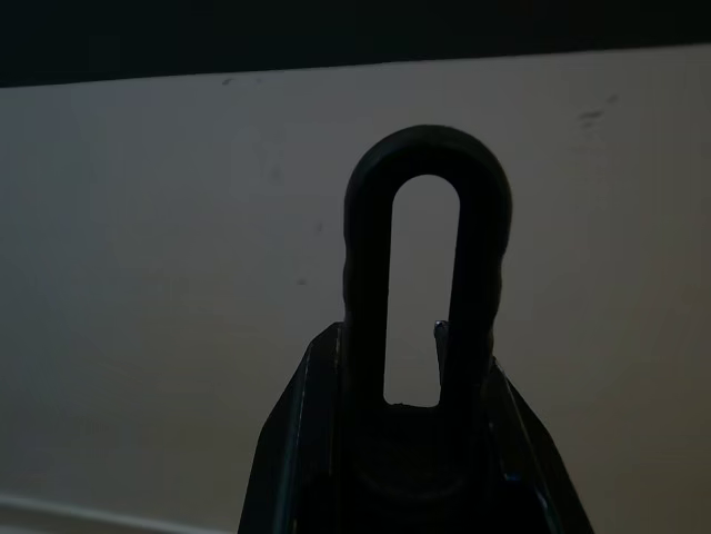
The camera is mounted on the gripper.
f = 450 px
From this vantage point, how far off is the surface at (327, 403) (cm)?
Its depth is about 7.1 cm.

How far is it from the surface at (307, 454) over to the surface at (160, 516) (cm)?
Around 104.4 cm, point to point.

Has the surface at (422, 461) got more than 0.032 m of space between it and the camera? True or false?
true

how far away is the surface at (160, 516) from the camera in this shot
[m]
Roughly 0.903 m.

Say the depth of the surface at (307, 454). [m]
Somewhere near 0.064 m.

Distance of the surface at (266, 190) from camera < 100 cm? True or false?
true

